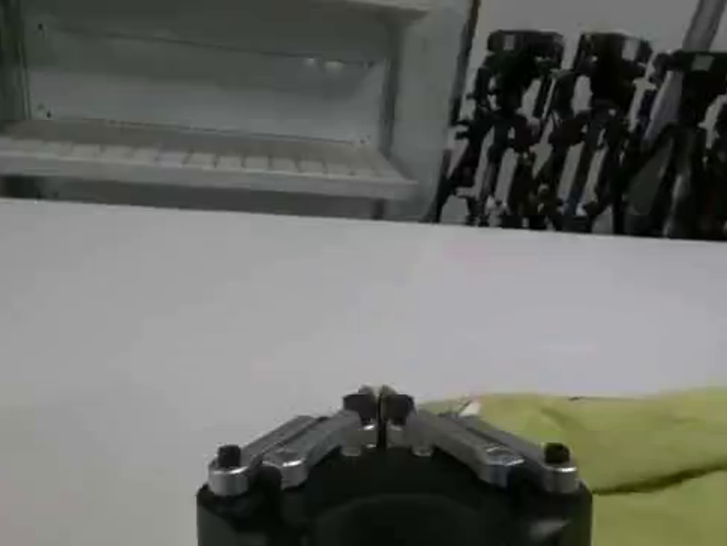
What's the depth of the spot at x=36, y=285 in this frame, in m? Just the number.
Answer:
0.360
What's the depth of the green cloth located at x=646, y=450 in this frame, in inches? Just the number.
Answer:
10.5
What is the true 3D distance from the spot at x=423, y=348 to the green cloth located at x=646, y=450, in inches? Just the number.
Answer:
5.7
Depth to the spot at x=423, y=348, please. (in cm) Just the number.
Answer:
35.1
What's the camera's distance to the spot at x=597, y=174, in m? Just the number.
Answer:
1.444
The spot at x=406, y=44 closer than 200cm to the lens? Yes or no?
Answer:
Yes
